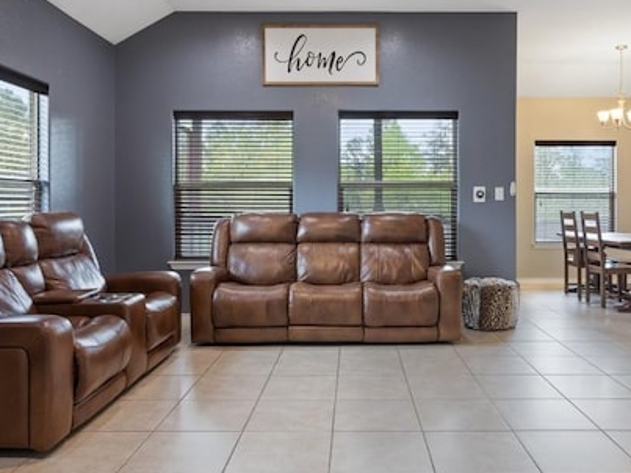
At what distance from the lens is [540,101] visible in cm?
757

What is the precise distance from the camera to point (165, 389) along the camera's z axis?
346 cm

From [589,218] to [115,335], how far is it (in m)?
5.14

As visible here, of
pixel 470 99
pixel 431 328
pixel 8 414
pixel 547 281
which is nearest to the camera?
pixel 8 414

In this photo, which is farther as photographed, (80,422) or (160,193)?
(160,193)

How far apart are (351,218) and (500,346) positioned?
1.70 meters

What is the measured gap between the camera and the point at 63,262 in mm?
3945

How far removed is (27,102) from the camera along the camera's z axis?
14.2 feet

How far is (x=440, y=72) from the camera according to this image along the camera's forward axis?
529 centimetres

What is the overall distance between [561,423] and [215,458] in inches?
68.3

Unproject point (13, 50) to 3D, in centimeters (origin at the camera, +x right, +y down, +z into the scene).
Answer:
(-216, -134, 395)

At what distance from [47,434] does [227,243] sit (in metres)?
2.55

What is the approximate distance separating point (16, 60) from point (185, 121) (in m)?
1.81

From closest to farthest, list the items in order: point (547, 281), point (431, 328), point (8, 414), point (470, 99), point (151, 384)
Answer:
point (8, 414) < point (151, 384) < point (431, 328) < point (470, 99) < point (547, 281)

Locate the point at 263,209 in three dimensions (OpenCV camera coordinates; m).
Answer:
(-0.53, -0.29, 5.64)

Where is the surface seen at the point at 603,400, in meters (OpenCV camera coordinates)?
(1.67, 0.94, 3.06)

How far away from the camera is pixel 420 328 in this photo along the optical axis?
14.2 feet

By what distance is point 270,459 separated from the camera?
2.46m

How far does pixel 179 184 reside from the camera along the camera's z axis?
222 inches

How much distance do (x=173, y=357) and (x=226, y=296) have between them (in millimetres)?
609

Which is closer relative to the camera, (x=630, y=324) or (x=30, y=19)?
(x=30, y=19)

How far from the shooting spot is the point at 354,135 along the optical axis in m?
5.53
